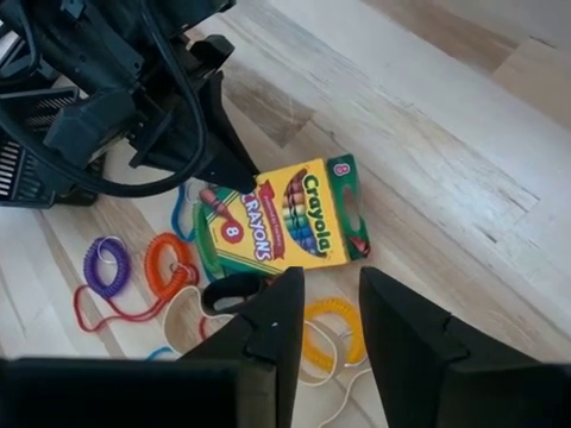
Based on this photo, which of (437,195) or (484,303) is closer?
(484,303)

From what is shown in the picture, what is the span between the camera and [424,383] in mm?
63

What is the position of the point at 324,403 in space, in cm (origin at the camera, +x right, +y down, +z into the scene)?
(2.6, 12.9, 26.0)

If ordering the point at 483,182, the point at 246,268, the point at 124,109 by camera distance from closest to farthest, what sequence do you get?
the point at 124,109 → the point at 483,182 → the point at 246,268

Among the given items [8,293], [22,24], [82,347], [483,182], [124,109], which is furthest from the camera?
[8,293]

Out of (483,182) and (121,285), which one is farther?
(121,285)

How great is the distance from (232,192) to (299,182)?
0.179 ft

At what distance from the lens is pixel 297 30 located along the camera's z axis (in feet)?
1.079

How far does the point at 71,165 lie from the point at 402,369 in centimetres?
17.3

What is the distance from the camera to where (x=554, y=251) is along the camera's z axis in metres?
0.225

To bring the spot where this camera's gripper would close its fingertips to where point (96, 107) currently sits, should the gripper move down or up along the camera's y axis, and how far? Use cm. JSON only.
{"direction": "up", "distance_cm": 6.7}

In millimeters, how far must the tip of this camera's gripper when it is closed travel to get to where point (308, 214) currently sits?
148

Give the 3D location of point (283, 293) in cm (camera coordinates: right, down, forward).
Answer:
(0.0, 1.7, 8.5)

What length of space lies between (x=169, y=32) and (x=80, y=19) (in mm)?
46

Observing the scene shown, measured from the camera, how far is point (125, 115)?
18.8cm

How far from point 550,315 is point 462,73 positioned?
16.8 centimetres

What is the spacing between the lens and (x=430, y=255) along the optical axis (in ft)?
0.830

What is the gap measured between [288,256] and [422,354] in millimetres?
206

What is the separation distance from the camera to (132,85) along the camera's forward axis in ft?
0.709

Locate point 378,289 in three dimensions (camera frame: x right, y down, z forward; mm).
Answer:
(21, 17, 87)

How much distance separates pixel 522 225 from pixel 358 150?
0.120 meters

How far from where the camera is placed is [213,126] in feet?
0.853

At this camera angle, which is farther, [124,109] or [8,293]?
[8,293]

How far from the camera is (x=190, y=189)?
0.339 m

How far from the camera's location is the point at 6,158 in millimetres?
435

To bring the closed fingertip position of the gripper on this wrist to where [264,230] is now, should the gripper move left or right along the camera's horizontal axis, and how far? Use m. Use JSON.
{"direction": "left", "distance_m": 0.028}

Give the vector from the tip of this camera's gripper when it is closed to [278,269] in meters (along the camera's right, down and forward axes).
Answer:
(-0.018, 0.020, 0.165)
